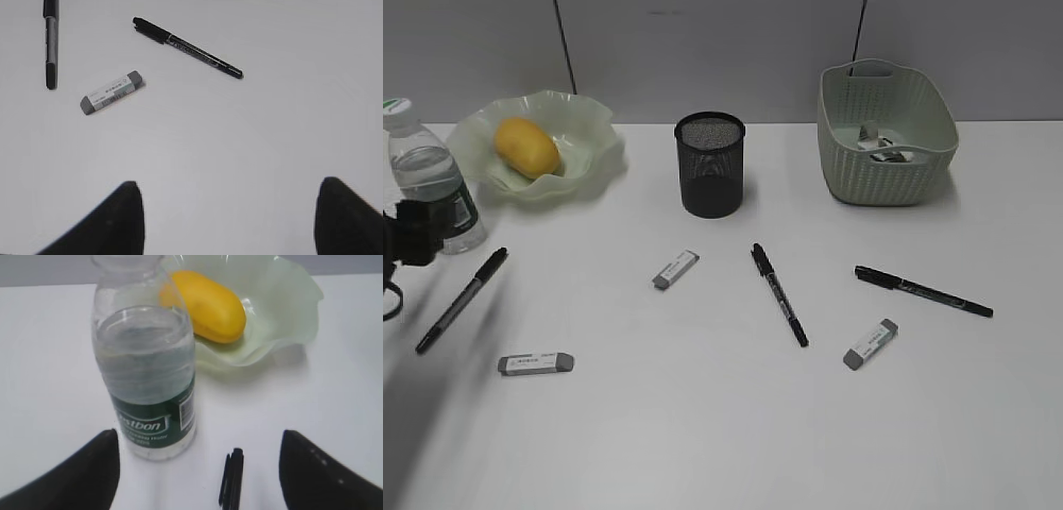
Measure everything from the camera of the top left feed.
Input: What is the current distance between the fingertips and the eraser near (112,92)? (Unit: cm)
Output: 29.7 centimeters.
